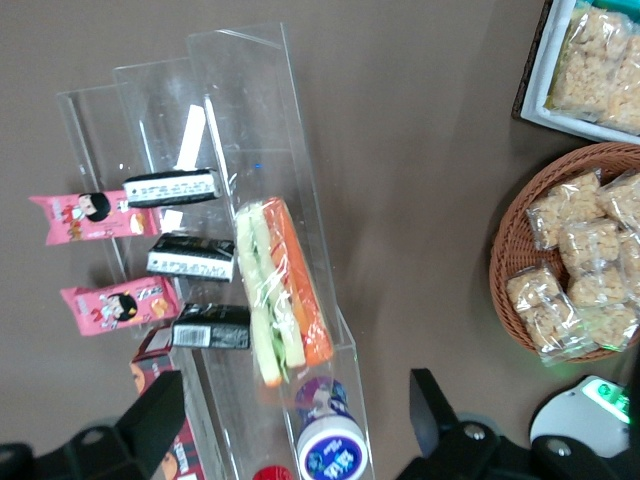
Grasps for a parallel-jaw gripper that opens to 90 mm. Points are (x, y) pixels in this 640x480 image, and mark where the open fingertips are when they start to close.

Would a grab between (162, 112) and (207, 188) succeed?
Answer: No

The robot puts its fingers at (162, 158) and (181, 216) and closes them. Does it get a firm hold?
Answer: Yes

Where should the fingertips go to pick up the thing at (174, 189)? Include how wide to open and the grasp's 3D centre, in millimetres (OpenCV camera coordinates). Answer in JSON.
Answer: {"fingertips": [[176, 159], [184, 214]], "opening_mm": 51, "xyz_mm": [-132, -49, 353]}

